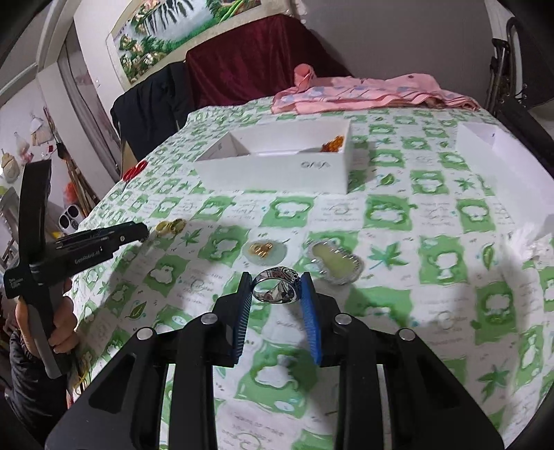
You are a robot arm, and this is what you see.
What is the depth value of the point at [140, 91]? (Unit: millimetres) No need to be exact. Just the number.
751
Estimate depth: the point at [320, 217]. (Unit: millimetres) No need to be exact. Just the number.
186
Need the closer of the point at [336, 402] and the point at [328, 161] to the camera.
point at [336, 402]
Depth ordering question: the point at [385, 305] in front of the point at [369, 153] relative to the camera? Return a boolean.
True
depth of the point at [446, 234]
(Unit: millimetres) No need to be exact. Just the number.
132
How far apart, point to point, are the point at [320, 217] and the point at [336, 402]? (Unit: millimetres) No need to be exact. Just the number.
147
